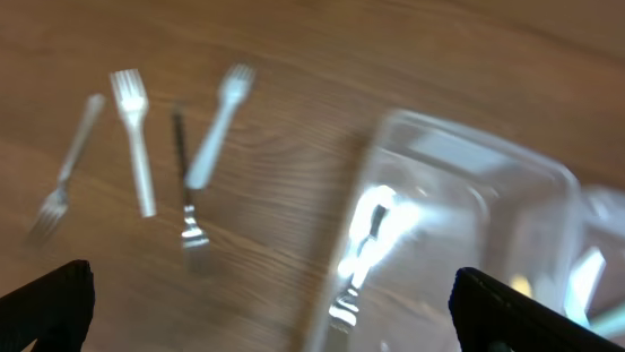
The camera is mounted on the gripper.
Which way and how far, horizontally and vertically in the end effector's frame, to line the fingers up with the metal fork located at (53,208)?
246 mm to the left, then 165 mm down
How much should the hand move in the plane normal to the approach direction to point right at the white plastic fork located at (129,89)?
174 mm to the left, then 57 mm down
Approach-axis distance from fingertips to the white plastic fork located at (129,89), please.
353 mm
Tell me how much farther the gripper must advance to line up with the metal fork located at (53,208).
263 mm
